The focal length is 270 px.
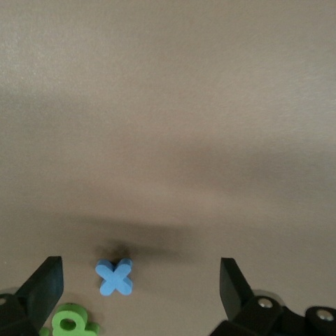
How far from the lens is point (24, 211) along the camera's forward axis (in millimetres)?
179

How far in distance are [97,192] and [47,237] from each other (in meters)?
0.05

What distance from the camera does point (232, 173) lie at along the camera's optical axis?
0.18m

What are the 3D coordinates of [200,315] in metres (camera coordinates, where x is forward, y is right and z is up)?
(0.196, 0.024, -0.107)

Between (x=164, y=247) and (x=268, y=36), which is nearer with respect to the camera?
(x=268, y=36)

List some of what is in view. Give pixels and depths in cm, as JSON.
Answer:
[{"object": "green letter", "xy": [72, 323], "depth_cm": 19.5}]

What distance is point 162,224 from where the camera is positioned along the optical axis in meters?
0.18

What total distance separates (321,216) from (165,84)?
0.440ft

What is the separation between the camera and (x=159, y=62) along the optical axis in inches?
6.40

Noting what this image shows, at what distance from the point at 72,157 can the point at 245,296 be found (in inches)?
4.97

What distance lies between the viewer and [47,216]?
18.0cm

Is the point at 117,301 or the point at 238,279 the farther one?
the point at 117,301

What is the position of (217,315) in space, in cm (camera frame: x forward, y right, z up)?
(19.7, 3.6, -10.7)

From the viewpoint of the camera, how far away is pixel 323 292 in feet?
0.64

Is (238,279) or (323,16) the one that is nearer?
(238,279)

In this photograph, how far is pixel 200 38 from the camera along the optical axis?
160 millimetres

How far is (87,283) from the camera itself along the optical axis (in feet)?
0.62

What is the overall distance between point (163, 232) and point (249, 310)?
89 millimetres
